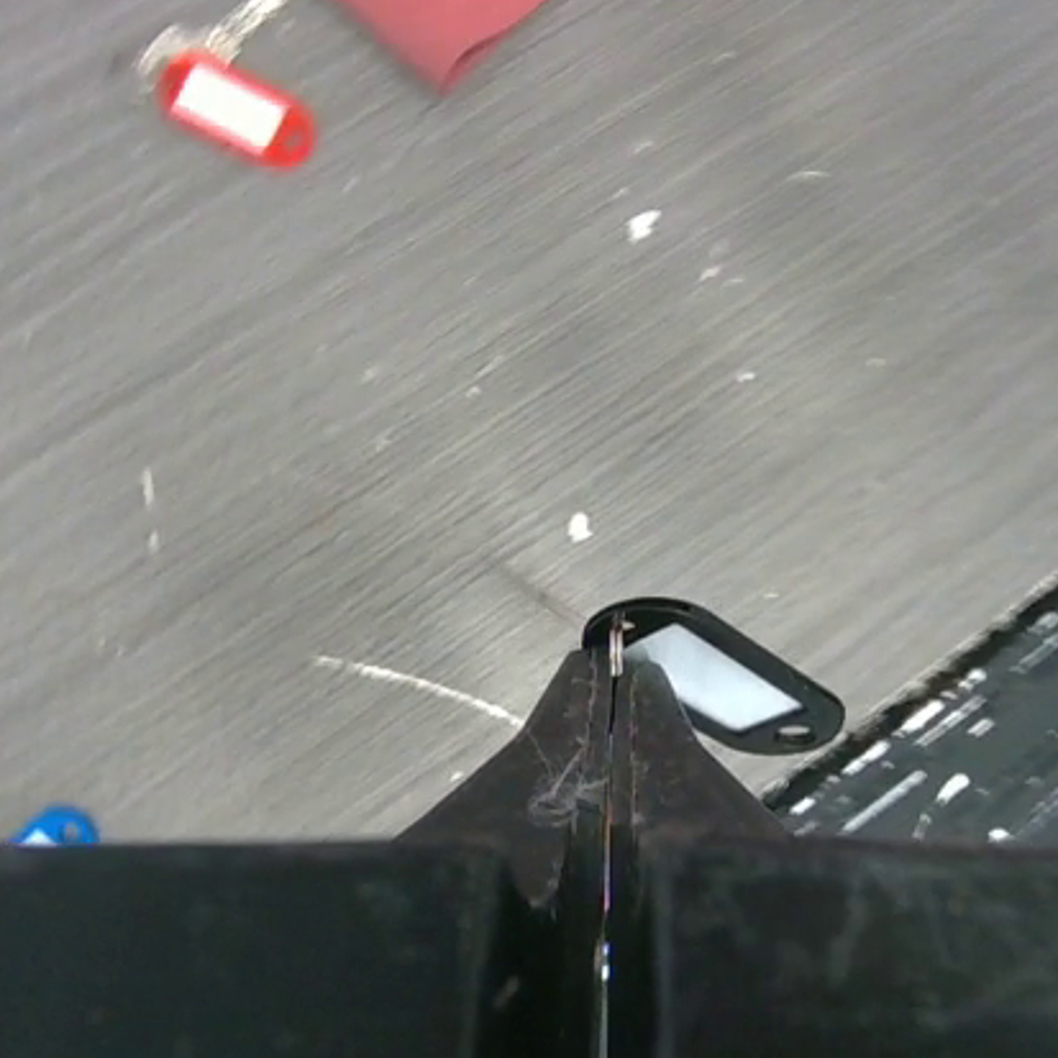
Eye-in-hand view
longest side of the red tagged key @ (206, 96): 4.9 cm
the red tagged key @ (206, 96) - width: 2.2 cm
depth of the red tagged key @ (206, 96): 31.3 cm
the red tagged key @ (206, 96) to the blue tagged key @ (60, 823) dist: 23.2 cm
